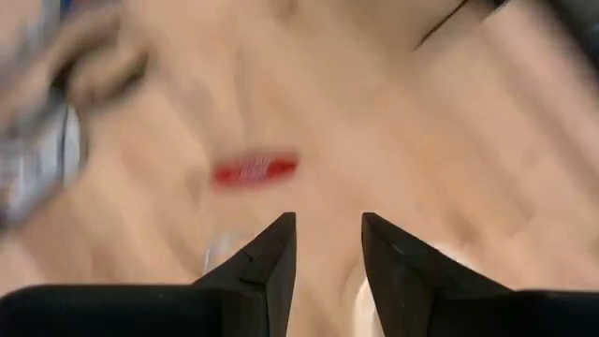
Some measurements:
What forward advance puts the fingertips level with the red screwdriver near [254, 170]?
14.5 centimeters

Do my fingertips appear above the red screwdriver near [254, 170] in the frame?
No

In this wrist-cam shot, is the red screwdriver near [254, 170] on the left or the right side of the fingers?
Left

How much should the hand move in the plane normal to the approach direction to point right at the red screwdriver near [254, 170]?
Left by 5.0 centimeters, down by 3.5 centimeters

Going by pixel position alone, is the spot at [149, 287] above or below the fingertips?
Below

